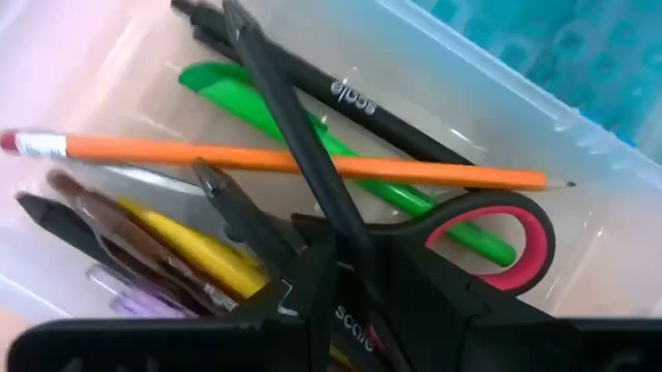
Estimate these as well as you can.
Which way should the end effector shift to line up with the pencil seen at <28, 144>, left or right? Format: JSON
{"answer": "left"}
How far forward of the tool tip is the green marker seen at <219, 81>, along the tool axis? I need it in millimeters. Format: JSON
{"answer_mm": 36}
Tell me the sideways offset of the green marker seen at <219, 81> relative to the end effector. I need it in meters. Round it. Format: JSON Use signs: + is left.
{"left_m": 0.05}
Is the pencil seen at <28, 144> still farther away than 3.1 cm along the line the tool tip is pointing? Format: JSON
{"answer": false}
